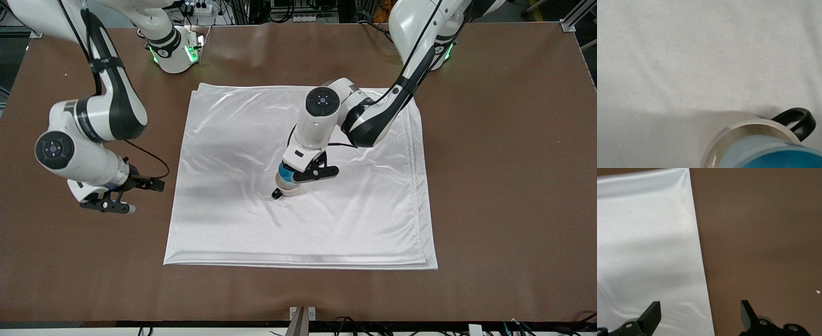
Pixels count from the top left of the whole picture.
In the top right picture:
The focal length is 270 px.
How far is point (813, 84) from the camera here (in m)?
0.310

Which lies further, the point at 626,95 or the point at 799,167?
the point at 626,95

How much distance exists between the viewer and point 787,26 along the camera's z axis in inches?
12.06

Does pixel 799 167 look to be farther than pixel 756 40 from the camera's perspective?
No

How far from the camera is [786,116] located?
29.3 cm

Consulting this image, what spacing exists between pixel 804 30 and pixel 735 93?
4.26 inches

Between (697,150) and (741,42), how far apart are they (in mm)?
131

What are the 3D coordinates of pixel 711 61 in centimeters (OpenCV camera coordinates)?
(0.3, -2.4, 30.1)

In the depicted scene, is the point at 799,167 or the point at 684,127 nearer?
the point at 799,167

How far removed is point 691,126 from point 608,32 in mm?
131

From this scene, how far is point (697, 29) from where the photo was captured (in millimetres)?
300

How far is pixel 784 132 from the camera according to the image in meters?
0.257

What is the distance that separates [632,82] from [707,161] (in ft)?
0.391

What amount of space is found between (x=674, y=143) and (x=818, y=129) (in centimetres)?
17.0

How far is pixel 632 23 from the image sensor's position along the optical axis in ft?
0.967

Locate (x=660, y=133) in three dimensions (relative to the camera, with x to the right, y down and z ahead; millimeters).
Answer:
(-53, 55, 299)

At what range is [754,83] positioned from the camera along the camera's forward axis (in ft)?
1.001

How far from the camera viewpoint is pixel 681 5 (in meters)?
0.298

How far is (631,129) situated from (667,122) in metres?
0.039

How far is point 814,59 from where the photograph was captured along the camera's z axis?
1.015 feet

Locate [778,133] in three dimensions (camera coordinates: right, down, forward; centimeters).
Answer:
(6.7, 4.8, 25.5)
